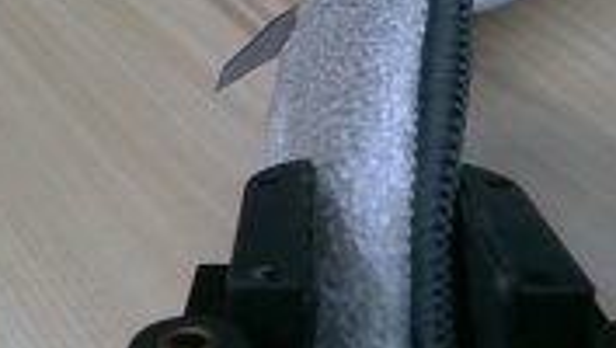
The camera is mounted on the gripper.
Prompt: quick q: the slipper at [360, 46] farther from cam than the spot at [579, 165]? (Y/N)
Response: N

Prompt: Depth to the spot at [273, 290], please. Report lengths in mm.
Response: 72mm

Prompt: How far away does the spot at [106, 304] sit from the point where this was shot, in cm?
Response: 18.5cm

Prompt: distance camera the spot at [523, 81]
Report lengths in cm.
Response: 20.1cm

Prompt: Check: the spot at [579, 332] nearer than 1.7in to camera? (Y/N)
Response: N

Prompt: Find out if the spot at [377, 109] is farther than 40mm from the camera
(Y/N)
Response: Y

